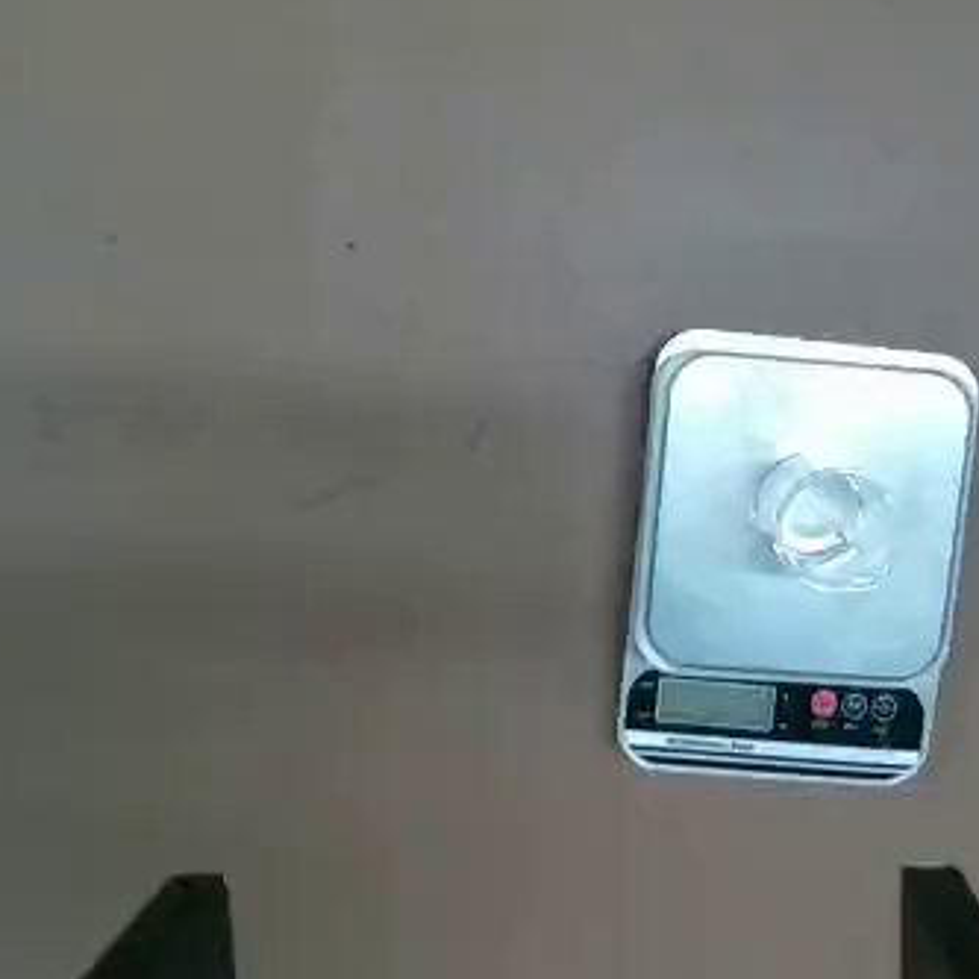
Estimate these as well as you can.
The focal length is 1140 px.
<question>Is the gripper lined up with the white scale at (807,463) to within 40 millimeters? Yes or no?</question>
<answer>no</answer>
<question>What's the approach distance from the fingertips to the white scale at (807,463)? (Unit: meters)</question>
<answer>about 0.346 meters</answer>
